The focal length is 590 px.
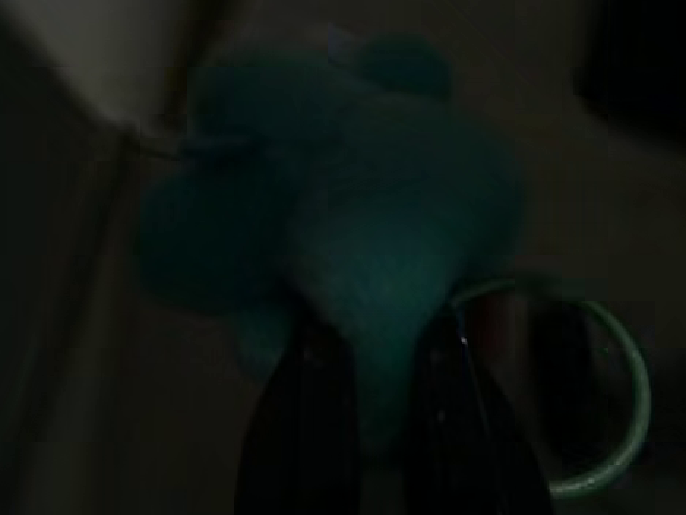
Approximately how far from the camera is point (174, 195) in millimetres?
118

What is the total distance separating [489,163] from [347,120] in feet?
0.085

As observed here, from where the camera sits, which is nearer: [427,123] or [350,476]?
[350,476]

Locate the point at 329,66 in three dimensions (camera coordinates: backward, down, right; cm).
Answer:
(-11.7, -3.9, -0.3)

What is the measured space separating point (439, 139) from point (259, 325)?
4.5 centimetres

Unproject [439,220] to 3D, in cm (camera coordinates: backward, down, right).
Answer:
(-9.1, -0.6, 1.5)

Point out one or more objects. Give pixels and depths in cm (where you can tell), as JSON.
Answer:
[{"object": "thin pale-green ring", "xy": [620, 407]}, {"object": "fluffy teal pom-pom", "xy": [351, 224], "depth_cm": 9.1}]

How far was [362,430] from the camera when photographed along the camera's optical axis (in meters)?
0.083

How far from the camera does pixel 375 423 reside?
84 millimetres

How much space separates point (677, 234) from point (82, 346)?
2.438 ft

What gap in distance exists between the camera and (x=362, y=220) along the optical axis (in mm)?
90

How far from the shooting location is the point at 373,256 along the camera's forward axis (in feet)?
0.286

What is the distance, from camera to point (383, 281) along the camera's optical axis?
0.086 m

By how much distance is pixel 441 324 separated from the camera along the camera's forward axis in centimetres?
8.6

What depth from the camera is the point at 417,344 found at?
0.277 ft

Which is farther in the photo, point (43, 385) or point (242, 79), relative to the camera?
point (43, 385)
